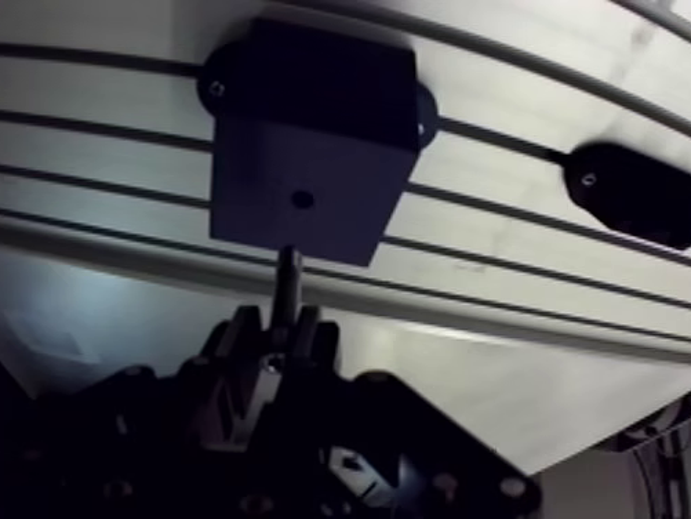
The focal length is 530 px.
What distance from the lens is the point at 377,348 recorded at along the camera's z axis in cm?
44.3

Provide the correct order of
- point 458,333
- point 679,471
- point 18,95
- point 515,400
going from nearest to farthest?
point 18,95 → point 458,333 → point 515,400 → point 679,471

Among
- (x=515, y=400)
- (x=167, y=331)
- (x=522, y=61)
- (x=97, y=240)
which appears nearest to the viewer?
(x=522, y=61)

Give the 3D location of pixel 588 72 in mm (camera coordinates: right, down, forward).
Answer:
(114, -90, 222)

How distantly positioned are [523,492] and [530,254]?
0.893ft

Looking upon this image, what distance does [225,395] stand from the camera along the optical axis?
0.135m

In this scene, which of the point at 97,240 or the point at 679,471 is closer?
the point at 97,240

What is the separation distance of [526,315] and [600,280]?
0.070m

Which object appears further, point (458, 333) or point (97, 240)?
point (458, 333)

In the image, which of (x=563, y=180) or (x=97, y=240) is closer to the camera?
(x=563, y=180)

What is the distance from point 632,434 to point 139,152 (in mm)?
646

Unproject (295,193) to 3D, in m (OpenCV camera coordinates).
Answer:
(-0.020, -0.026, 0.208)

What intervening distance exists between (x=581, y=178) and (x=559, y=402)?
333 millimetres

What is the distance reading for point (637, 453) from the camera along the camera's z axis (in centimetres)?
219.0

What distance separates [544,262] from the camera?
345 millimetres

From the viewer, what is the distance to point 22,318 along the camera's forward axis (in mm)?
453

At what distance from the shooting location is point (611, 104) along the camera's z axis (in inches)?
9.27

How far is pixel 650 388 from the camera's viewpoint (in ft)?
1.585

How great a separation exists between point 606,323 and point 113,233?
401mm

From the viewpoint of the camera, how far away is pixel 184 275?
1.242 ft

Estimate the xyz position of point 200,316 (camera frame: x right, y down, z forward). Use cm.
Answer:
(-11.7, 4.5, 41.3)

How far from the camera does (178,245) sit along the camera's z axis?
364mm

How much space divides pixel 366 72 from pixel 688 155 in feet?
0.635
